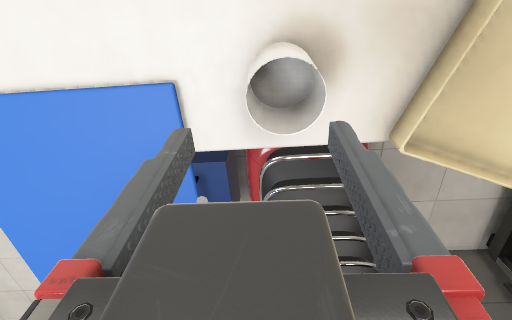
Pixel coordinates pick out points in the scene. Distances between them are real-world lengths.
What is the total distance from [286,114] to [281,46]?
2.67 inches

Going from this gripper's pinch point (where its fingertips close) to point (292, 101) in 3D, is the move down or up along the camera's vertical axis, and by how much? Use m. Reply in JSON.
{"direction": "up", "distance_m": 0.051}

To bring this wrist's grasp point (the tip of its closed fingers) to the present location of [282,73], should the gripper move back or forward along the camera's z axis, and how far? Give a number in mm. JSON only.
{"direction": "forward", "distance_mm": 125}

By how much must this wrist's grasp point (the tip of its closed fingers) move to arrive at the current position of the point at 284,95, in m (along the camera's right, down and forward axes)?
(0.029, -0.057, 0.137)

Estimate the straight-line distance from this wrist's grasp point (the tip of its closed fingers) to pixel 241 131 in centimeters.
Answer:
16.5

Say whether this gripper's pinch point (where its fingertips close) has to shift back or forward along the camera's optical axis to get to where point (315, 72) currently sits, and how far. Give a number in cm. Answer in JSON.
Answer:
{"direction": "forward", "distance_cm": 10.5}

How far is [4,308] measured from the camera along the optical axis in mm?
1890

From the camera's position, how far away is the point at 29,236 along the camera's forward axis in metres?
0.413

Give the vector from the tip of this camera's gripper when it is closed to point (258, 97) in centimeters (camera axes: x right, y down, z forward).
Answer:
(0.0, -5.5, 13.9)

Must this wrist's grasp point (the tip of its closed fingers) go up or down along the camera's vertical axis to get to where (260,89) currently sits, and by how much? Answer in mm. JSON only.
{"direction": "up", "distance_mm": 62}

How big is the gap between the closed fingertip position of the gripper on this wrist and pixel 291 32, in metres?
0.158

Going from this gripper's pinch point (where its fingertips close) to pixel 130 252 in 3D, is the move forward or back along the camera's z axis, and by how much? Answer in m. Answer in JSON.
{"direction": "back", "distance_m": 0.077}

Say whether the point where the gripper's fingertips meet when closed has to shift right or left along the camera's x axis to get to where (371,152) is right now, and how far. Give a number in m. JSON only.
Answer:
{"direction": "right", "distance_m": 0.050}

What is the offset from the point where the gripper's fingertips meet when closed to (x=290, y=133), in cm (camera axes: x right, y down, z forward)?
(2.9, -1.0, 8.6)

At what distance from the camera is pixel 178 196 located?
369mm

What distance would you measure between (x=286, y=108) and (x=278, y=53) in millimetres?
84

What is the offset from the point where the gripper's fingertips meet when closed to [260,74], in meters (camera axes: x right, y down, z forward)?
(0.002, -0.076, 0.126)

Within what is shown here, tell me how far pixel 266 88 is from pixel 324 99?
82 millimetres

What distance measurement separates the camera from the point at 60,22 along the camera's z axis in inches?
10.82

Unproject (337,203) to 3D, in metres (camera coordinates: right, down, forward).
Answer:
(0.260, 0.139, 0.892)
